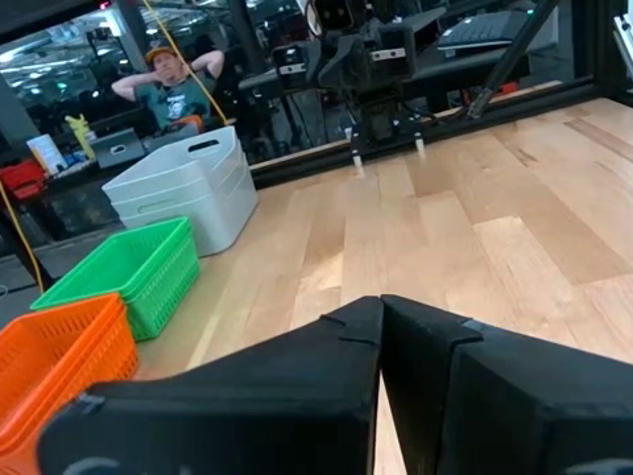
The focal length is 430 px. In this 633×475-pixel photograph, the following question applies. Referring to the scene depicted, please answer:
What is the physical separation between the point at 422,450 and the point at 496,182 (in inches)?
19.29

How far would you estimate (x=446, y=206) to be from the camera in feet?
1.61

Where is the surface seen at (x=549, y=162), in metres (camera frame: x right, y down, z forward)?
(0.283, -0.091, 0.502)

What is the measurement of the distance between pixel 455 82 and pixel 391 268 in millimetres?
581

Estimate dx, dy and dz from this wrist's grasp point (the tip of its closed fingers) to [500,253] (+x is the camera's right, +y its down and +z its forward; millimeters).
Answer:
(151, -5, 270)

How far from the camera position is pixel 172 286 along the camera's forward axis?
490mm

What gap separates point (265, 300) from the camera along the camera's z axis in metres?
0.45

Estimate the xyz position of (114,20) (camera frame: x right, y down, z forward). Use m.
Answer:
(-1.189, -1.277, 2.570)

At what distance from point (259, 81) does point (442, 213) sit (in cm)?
79.7

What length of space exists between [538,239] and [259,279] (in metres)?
0.29

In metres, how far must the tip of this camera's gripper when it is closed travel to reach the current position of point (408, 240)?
0.36

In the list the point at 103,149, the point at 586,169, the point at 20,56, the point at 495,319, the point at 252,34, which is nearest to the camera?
the point at 495,319

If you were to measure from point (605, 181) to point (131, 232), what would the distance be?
1.834ft

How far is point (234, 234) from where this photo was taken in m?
0.61

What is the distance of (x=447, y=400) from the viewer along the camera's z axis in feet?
0.20

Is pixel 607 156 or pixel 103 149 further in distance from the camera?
pixel 103 149

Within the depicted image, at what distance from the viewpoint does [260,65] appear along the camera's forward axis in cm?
112.4

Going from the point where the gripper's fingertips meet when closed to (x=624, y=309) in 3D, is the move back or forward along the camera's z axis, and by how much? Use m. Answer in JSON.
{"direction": "forward", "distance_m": 0.170}

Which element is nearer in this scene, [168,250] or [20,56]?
[168,250]

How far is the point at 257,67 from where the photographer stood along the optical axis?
3.699ft

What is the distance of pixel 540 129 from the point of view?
60.3 cm

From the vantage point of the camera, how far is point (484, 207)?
1.517ft

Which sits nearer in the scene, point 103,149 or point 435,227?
point 435,227

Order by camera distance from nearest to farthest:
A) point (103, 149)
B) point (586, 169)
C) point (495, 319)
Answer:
point (495, 319), point (586, 169), point (103, 149)

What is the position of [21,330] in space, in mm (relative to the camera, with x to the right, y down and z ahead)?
(-284, 90, 424)

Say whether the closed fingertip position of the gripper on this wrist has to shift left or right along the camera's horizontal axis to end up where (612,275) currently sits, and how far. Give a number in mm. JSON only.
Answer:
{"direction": "right", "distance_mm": 208}

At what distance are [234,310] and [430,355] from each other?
39.8 centimetres
